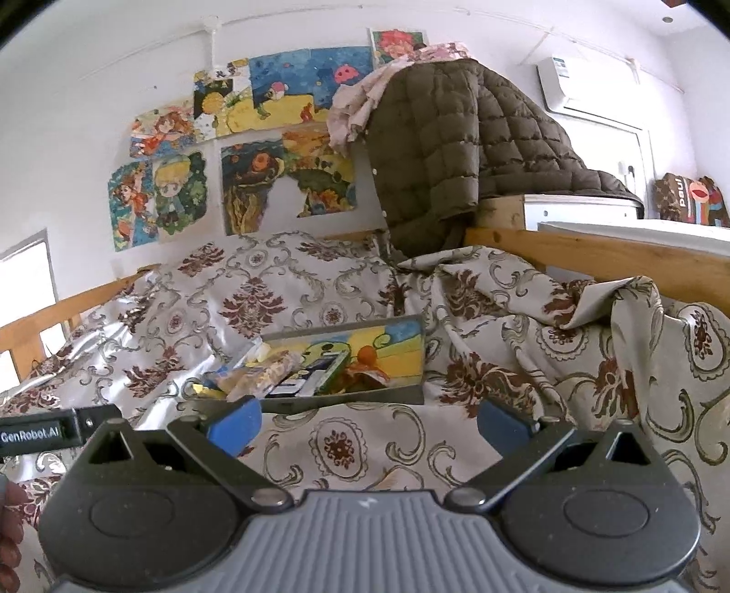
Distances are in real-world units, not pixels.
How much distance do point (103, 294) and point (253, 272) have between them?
55.6 centimetres

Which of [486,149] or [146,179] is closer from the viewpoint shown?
[486,149]

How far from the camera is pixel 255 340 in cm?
69.1

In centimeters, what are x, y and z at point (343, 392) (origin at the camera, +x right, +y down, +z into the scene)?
(-3.3, 10.0, 44.0)

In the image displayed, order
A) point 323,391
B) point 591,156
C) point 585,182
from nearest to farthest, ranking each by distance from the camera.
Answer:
point 323,391 < point 585,182 < point 591,156

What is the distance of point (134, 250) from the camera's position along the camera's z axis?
1196 millimetres

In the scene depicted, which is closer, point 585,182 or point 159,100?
point 585,182

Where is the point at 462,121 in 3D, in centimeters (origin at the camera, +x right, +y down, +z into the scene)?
(23.3, -48.8, 71.9)

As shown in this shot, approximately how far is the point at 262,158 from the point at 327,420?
1.169m

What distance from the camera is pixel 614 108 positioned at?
1.180 meters

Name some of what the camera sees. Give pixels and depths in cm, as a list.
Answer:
- olive quilted puffer jacket (456, 151): 72.5 cm

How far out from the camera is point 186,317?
2.437 ft

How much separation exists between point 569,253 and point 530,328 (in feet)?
0.496

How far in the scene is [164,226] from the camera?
3.922 feet

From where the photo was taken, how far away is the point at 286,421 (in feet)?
1.280

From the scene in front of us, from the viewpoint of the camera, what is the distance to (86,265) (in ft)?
3.837

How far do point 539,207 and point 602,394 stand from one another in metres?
0.470

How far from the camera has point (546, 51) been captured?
1181 mm
